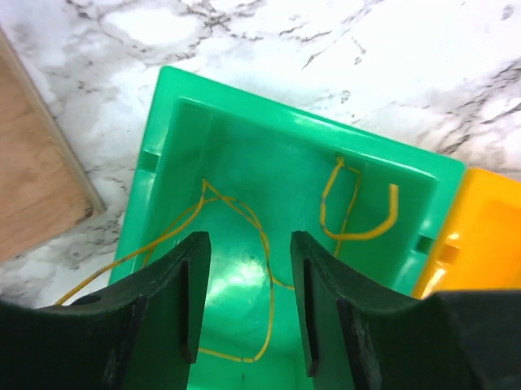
1. How far must I push the gripper forward so the fingertips line up with the yellow bin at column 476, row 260? In cm, please.
2.0
2. How far do I need to slide sideways to line up with the yellow bin? In cm, please.
right: 14.7
